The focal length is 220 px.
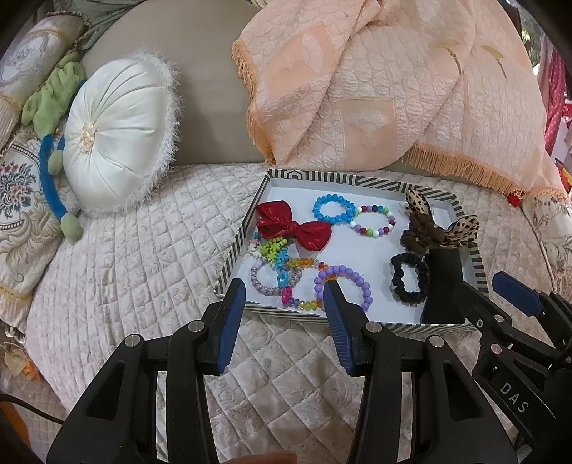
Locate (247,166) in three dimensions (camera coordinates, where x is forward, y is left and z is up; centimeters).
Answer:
(46.1, 7.7, 14.8)

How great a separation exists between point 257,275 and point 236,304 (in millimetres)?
166

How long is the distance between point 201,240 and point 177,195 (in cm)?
14.4

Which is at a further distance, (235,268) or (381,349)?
(235,268)

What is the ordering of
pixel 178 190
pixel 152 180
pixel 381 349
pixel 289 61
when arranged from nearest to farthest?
pixel 381 349 → pixel 289 61 → pixel 152 180 → pixel 178 190

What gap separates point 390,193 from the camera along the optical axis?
1.074ft

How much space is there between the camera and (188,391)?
0.05m

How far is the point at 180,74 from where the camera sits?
0.35m

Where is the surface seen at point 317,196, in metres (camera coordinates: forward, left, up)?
(0.351, -0.056, 0.062)

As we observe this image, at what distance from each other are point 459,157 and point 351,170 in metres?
0.23

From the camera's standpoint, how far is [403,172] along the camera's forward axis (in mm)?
388

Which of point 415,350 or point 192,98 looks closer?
point 415,350

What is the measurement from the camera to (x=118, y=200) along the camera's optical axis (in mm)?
355

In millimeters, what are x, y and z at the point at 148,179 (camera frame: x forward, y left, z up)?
(357, 257, 105)

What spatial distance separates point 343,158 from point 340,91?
0.13 metres

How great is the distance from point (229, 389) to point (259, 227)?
0.19m

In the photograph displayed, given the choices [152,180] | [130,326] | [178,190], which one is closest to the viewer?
[130,326]

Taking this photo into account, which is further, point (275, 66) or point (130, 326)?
point (275, 66)

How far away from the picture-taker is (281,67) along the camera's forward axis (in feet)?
0.95

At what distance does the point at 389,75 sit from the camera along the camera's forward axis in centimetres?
27.1

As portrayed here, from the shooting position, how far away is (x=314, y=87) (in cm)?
30.1

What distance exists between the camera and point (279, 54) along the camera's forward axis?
0.28m

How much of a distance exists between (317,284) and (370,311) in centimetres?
6.9
